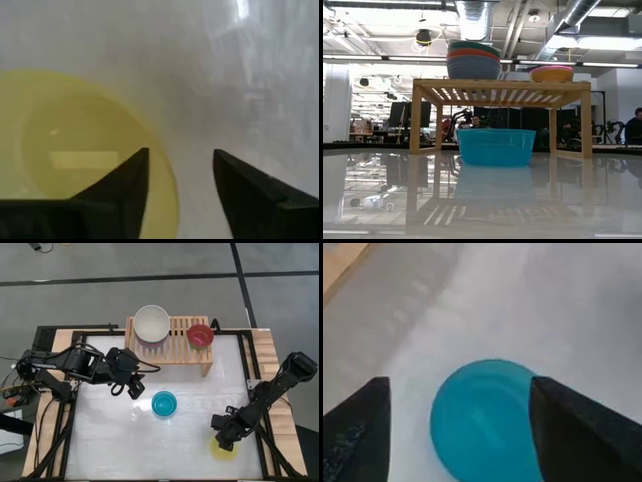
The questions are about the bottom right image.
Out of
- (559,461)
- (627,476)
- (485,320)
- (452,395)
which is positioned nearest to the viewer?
(627,476)

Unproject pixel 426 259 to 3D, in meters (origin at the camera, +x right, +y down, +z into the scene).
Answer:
(-0.066, -0.121, 0.520)

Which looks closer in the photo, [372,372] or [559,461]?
[559,461]

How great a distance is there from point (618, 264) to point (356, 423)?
53.9cm

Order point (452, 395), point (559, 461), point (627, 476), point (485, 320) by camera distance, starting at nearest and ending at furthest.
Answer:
point (627, 476) < point (559, 461) < point (452, 395) < point (485, 320)

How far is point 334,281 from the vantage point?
0.993ft

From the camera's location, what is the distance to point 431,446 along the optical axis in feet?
1.50

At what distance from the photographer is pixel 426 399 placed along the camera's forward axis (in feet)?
1.54

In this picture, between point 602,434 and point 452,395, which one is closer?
point 602,434

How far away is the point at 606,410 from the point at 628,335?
0.47m

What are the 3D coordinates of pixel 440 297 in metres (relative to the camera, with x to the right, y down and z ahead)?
(-0.048, -0.074, 0.509)

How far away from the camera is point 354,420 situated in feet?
0.26

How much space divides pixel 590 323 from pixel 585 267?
0.07m

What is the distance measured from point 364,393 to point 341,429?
0.060 feet

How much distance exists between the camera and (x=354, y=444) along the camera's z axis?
0.229ft

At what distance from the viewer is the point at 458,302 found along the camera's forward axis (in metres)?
0.51

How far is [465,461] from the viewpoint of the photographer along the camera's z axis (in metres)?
0.44

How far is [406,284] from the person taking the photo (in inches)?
19.88

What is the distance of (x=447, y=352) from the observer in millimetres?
490

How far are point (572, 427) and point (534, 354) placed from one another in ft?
1.39

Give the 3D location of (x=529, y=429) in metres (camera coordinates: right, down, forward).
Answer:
(0.044, 0.066, 0.476)

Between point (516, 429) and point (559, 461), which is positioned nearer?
point (559, 461)

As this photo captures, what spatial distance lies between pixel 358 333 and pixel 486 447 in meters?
0.18
